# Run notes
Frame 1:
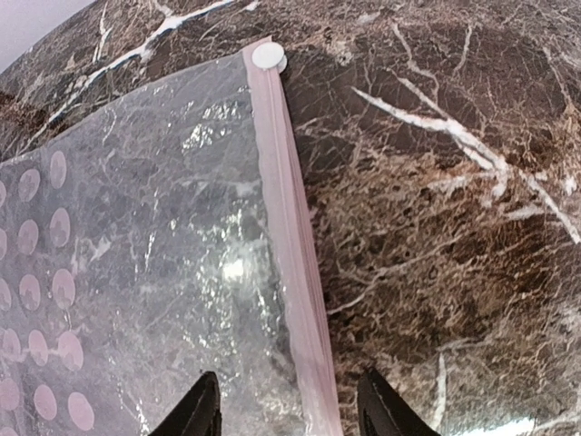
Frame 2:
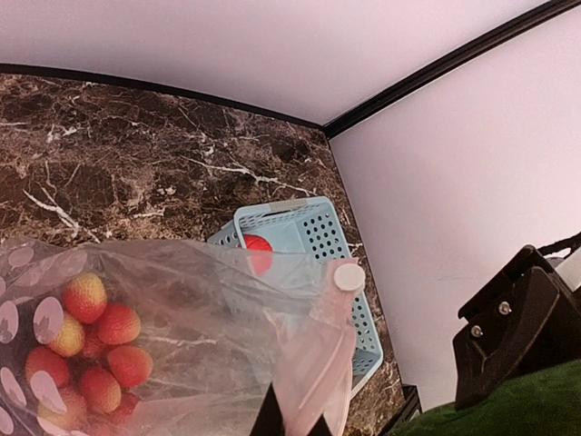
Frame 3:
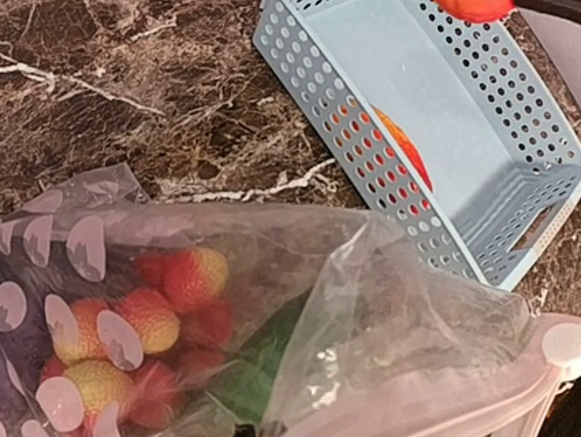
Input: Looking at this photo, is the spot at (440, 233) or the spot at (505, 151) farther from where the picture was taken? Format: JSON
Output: {"answer": "spot at (505, 151)"}
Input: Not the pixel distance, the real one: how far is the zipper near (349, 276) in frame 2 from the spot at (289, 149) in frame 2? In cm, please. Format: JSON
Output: {"answer_cm": 50.4}
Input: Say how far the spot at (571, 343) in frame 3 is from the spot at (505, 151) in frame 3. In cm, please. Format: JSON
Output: {"answer_cm": 38.7}
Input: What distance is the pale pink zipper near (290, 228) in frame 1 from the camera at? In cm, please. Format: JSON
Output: {"answer_cm": 13.3}
